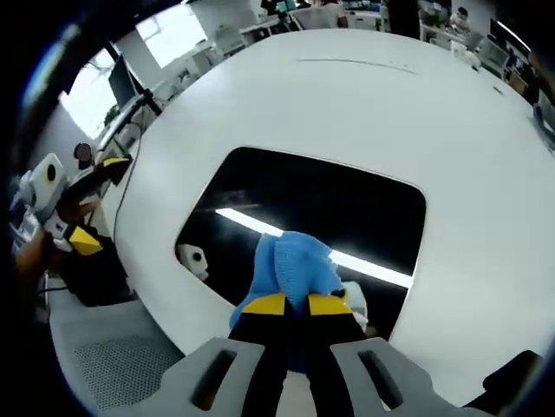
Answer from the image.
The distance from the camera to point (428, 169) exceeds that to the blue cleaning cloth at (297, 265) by 4 cm.
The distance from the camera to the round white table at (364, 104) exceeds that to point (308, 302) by 12 cm.
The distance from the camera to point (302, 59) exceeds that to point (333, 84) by 10 cm.
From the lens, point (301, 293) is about 10 cm away.
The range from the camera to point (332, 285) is 11 cm.
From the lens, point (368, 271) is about 12 cm away.
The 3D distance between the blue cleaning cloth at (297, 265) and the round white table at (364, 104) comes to 24 cm.
